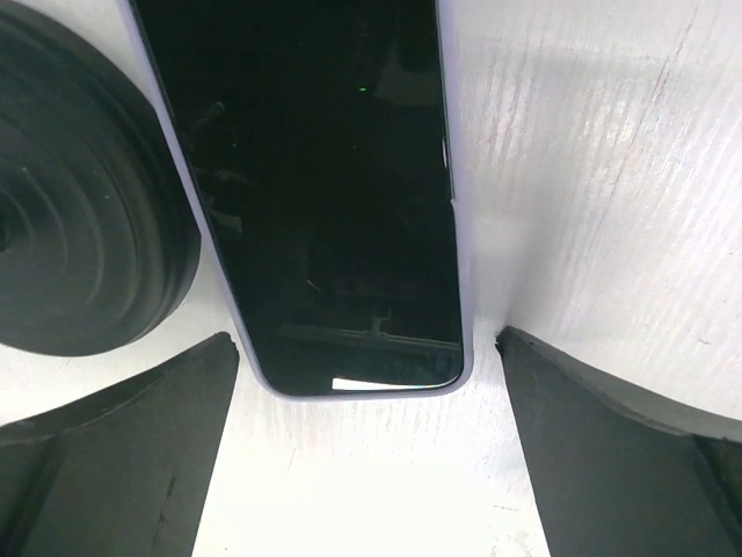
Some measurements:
the phone at pixel x=305, y=110 L/R: Left
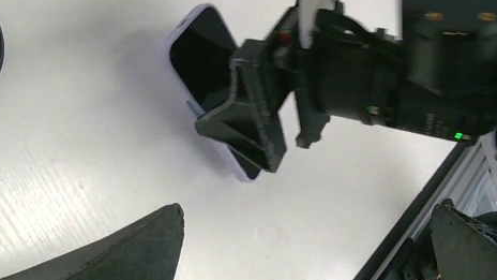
the phone at pixel x=202, y=46 L/R: Left
